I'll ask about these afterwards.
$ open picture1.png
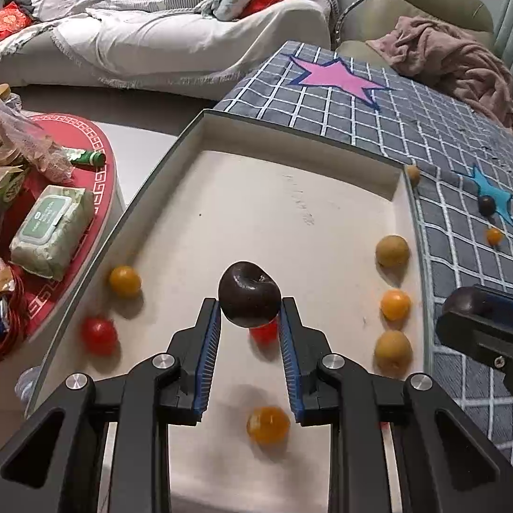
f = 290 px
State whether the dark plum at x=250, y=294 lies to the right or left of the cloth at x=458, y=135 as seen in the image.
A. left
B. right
A

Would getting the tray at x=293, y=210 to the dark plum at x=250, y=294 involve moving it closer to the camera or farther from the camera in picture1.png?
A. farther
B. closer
B

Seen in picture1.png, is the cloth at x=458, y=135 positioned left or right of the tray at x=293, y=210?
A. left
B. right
B

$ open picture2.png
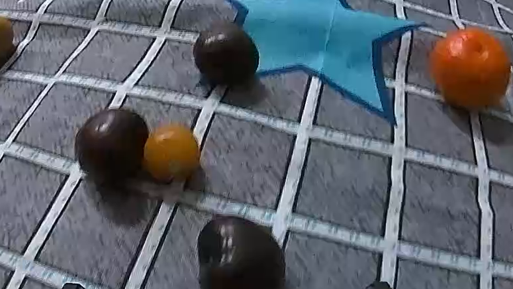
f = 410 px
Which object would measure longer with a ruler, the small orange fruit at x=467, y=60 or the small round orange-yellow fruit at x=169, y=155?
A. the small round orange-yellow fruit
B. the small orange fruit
B

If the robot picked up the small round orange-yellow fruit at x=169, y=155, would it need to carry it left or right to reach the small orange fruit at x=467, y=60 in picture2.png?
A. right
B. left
A

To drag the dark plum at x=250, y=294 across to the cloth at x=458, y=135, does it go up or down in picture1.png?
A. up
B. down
A

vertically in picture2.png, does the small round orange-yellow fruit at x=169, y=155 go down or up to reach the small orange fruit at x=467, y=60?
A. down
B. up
B

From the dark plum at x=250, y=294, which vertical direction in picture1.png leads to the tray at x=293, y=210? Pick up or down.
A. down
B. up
B

